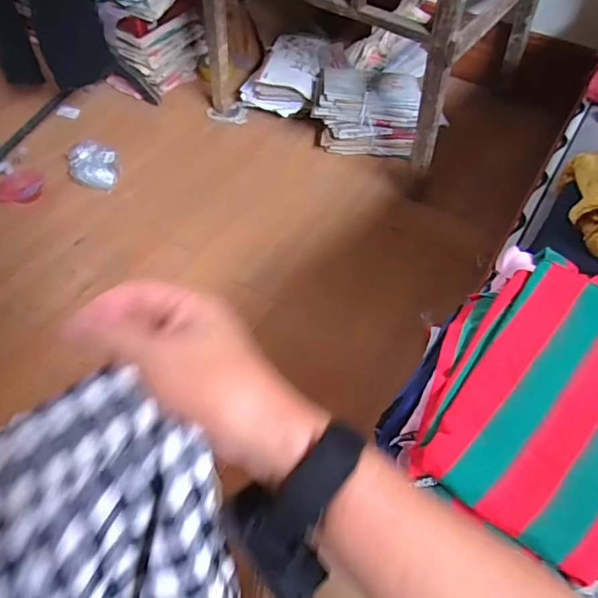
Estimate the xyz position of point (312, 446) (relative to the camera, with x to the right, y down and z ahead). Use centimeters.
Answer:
(0.6, 7.3, 25.5)

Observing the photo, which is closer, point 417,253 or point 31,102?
point 417,253

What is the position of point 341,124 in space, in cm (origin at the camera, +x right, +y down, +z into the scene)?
(13.3, -54.8, 161.3)

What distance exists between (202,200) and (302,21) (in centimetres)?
84.5

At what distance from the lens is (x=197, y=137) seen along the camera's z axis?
70.18 inches

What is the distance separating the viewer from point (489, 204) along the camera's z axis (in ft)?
4.96

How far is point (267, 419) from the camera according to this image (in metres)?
0.26

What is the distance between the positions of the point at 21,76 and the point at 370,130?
115.5 cm

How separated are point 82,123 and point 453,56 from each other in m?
1.27

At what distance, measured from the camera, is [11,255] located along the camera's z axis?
139.7 centimetres

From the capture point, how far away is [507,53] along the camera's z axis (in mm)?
1724

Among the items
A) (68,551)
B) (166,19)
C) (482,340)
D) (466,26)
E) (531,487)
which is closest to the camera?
(68,551)

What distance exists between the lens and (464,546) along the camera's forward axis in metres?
0.24

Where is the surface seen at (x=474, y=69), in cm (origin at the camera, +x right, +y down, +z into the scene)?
(62.6, -81.7, 183.0)

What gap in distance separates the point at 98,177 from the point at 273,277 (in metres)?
0.68

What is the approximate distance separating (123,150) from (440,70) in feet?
3.44

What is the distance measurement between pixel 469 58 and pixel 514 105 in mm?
239

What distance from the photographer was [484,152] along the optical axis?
187.0cm

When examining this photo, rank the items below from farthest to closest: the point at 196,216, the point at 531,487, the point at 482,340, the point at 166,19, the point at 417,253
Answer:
the point at 166,19, the point at 196,216, the point at 417,253, the point at 482,340, the point at 531,487

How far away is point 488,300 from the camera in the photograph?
1.817 ft

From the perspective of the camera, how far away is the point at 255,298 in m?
1.33

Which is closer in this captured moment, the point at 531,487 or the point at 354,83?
the point at 531,487
